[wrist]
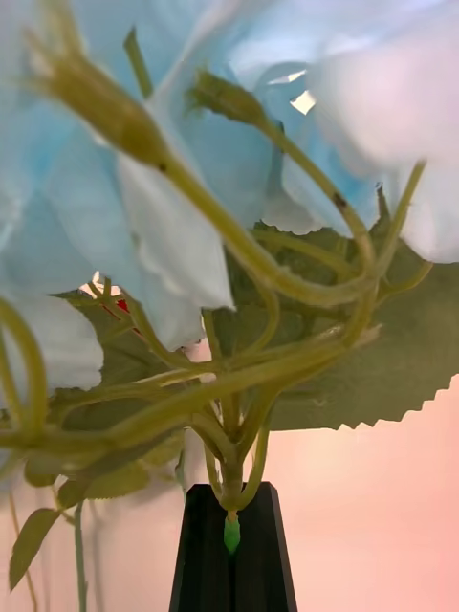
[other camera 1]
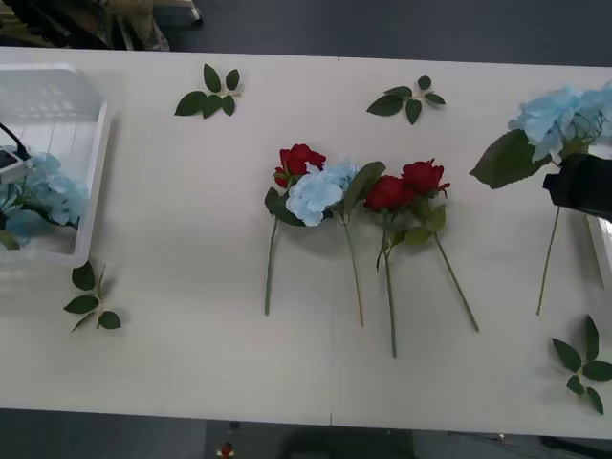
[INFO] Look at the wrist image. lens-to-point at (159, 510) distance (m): 0.303
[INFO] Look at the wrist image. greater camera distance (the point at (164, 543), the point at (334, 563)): point at (164, 543)
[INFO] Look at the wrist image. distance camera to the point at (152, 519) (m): 0.303
